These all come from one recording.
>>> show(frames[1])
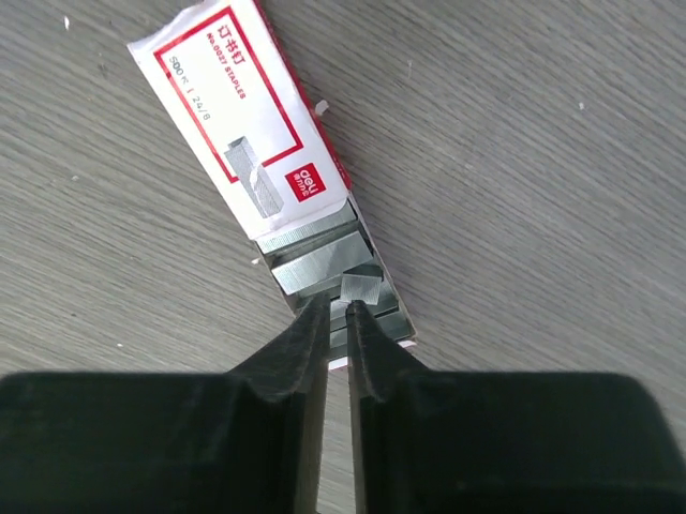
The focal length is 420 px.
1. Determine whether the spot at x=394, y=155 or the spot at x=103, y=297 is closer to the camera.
spot at x=394, y=155
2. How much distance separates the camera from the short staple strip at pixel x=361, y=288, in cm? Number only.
15.3
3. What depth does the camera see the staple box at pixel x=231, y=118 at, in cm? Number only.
12.5
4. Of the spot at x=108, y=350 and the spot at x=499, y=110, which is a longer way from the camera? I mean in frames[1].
spot at x=108, y=350
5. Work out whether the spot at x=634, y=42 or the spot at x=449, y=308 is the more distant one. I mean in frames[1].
spot at x=449, y=308
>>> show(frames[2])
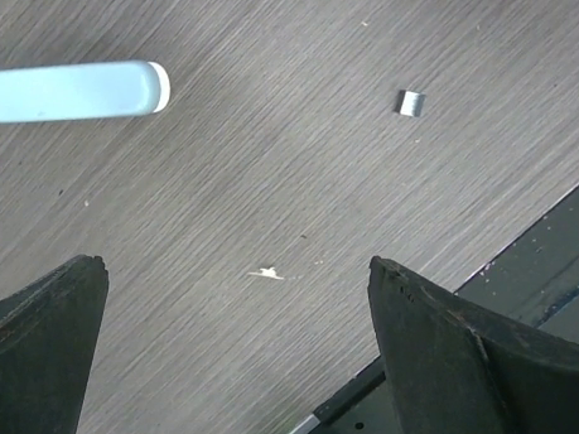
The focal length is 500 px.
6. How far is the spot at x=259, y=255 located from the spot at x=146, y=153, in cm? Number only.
9.8
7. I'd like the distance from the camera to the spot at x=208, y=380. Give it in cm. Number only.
34.7
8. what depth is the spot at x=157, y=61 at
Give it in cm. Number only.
28.7
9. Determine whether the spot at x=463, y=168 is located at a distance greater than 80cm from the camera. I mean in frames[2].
No.
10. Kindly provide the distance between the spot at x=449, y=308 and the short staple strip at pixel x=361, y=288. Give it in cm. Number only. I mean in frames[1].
3.9
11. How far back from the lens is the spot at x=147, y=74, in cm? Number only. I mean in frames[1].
12.1
